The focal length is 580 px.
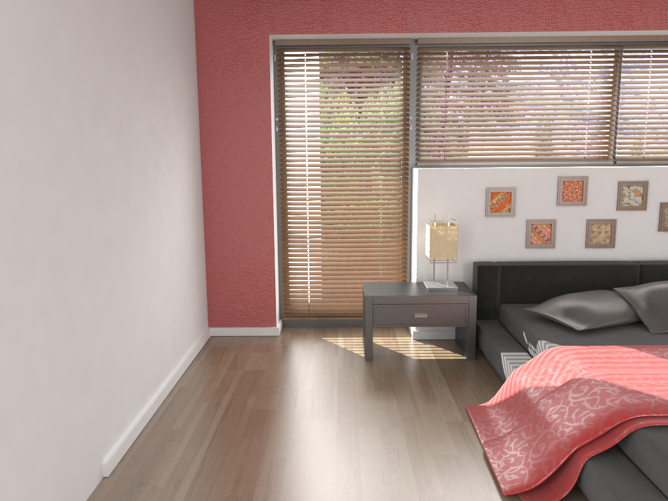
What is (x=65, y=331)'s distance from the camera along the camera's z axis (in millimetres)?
2051

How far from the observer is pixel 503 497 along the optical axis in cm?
220

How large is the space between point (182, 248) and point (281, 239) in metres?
0.95

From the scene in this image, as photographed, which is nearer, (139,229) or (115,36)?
(115,36)

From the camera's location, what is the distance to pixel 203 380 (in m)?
3.38

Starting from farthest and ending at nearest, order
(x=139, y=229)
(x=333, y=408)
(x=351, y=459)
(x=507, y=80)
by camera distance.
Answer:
1. (x=507, y=80)
2. (x=333, y=408)
3. (x=139, y=229)
4. (x=351, y=459)

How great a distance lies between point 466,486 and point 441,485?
0.10 metres

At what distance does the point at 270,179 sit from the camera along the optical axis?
4054 mm

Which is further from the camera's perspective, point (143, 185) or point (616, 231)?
point (616, 231)

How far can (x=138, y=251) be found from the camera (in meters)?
2.79

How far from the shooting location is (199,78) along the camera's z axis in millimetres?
3951

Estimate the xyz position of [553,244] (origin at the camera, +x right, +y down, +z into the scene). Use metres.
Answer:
(1.51, -0.04, 3.99)

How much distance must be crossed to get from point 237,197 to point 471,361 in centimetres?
193

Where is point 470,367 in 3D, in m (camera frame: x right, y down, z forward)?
(0.84, 0.72, 3.56)

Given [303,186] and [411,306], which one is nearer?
[411,306]

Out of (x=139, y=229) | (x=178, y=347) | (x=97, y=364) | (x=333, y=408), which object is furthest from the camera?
(x=178, y=347)

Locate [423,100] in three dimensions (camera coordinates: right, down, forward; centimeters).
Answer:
(64, -107, 412)

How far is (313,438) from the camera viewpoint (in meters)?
2.68

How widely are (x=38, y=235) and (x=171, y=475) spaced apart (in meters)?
1.13

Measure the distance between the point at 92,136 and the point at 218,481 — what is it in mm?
1468

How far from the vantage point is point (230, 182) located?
4.06 m

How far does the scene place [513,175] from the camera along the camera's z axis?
3929 millimetres

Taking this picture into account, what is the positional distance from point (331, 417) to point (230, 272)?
1.62m
